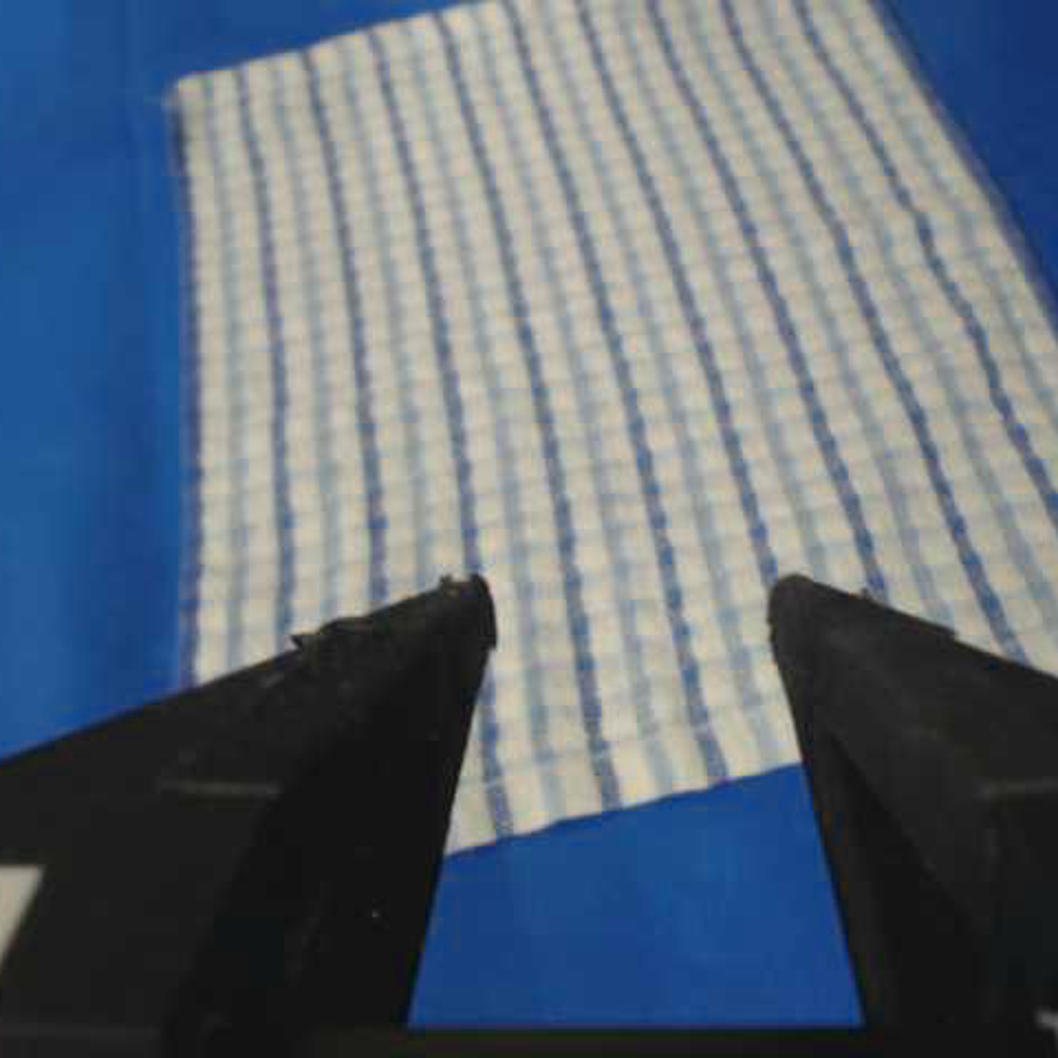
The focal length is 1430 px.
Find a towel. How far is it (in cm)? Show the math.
Pixel: (633, 314)
Opposite edges: (187, 494), (1036, 282)
Apparent size = √((1036 − 187)² + (494 − 282)²) = 875 px
Actual size ≈ 26.9 cm
Depth = focal length × actual size / apparent size = 1430 × 26.9 / 875 = 44.0 cm
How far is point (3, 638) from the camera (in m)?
0.398
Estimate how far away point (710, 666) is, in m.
0.369
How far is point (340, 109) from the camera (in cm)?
55.2
